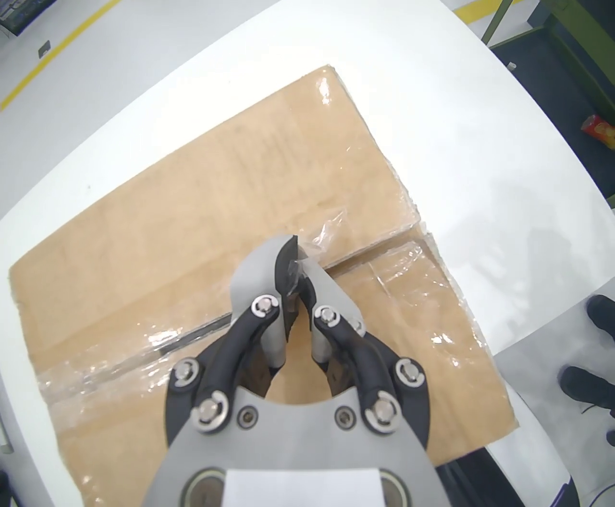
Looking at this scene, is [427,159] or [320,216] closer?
[320,216]

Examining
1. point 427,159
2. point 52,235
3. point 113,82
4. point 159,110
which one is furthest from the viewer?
point 113,82

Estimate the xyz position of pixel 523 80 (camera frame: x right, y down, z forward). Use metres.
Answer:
(0.819, -0.638, 0.740)

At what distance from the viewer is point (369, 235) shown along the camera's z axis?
13.0 cm

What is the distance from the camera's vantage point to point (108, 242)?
0.16 m

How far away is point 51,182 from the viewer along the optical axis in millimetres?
383

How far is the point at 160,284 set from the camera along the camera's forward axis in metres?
0.15

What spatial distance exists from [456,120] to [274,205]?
300 millimetres

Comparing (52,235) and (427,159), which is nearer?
(52,235)

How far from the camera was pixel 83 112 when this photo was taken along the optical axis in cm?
119.2

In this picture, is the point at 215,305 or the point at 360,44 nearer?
the point at 215,305

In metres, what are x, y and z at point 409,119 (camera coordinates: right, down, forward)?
(0.146, -0.180, 0.296)

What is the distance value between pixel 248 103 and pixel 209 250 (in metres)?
0.29

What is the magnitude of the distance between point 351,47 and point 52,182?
1.817ft

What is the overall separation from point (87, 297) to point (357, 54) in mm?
425

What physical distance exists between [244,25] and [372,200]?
419mm

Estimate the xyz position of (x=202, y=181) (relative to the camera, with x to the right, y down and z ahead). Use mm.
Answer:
(-65, -50, 152)

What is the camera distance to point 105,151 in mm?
366

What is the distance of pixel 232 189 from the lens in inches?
5.82

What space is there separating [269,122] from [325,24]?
318 millimetres

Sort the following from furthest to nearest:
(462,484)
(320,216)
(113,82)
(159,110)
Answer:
(113,82) → (462,484) → (159,110) → (320,216)

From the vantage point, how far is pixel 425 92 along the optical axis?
295mm

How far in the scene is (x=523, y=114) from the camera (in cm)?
27.2
